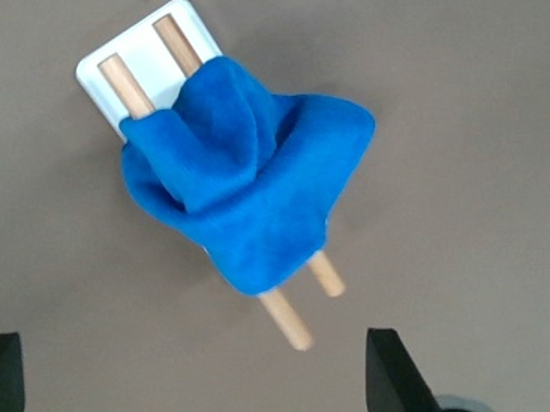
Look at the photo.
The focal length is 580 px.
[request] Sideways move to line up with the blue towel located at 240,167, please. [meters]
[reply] 0.014 m right
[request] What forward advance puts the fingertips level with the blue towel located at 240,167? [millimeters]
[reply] Approx. 204 mm
